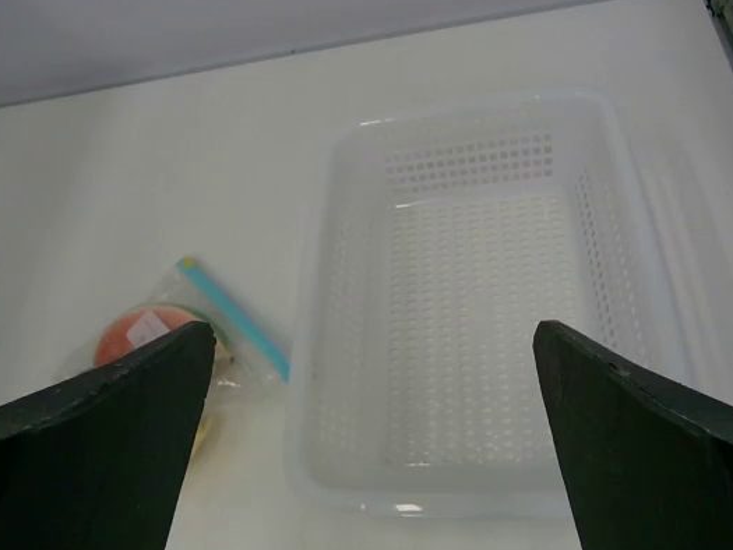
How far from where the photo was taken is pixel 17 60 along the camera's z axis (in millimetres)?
841

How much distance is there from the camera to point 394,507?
345 mm

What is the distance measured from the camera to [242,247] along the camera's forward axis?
2.024 feet

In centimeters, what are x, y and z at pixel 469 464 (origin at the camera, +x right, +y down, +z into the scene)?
(8.3, 15.1, 43.9)

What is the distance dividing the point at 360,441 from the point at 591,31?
21.31 inches

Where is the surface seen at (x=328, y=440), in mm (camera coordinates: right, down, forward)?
(-27, 121, 405)

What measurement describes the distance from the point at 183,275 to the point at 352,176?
23.7 cm

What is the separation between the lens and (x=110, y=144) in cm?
77.7

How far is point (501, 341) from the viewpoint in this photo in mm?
481

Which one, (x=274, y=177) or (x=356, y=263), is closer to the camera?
(x=356, y=263)

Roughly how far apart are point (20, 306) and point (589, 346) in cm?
71.9

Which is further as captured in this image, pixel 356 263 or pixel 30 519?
pixel 356 263

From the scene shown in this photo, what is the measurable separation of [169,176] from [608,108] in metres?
0.527

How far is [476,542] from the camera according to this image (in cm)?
41.4

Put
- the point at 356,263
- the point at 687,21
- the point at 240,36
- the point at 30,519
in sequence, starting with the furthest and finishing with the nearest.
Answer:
the point at 240,36, the point at 687,21, the point at 356,263, the point at 30,519

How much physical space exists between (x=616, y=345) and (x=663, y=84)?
0.316m

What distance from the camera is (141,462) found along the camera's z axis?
108mm

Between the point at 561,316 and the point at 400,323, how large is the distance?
0.480ft

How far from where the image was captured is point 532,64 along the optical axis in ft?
2.078

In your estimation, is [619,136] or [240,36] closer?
[619,136]

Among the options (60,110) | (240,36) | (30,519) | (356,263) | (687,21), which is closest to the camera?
(30,519)

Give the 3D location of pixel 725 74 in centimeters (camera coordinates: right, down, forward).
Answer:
(37.9, -21.2, 55.3)

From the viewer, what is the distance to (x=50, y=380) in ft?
1.968
